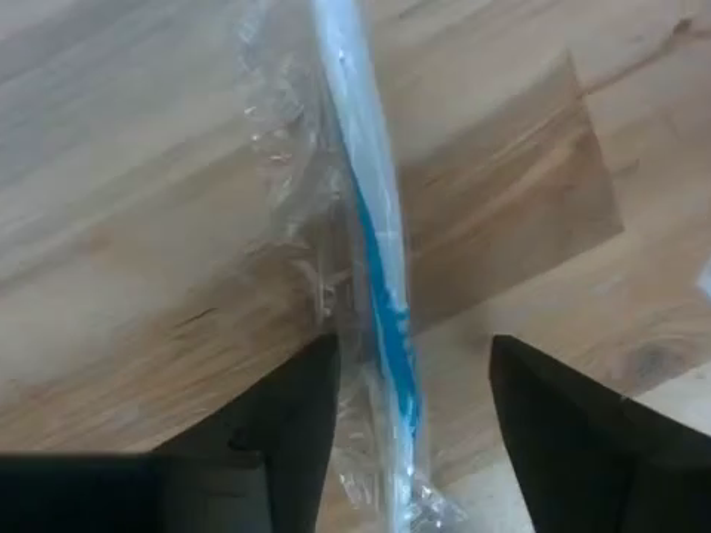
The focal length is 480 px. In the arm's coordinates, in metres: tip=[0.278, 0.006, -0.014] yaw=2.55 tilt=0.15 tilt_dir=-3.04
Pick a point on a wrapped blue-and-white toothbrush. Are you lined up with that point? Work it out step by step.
Wrapped blue-and-white toothbrush: at (374, 267)
Going straight down, the gripper lands at: (419, 349)
Gap right in the image: about -0.010 m
Gap up in the image: about 0.021 m
Image right, in the arm's axes = (cos(yaw), sin(yaw)) = (cos(2.55), sin(2.55)) = (-0.830, 0.558)
Image up, in the arm's axes = (-sin(yaw), cos(yaw)) = (-0.558, -0.830)
Move = gap right * image right + gap up * image up = -0.010 * (-0.830, 0.558) + 0.021 * (-0.558, -0.830) = (-0.003, -0.023) m
Target = tip + move = (0.278, 0.006) + (-0.003, -0.023) = (0.275, -0.017) m
Distance to move = sqrt((-0.003)^2 + (-0.023)^2) = 0.023 m
Lined up (within 0.02 m)? 0.023 >= 0.02, so no
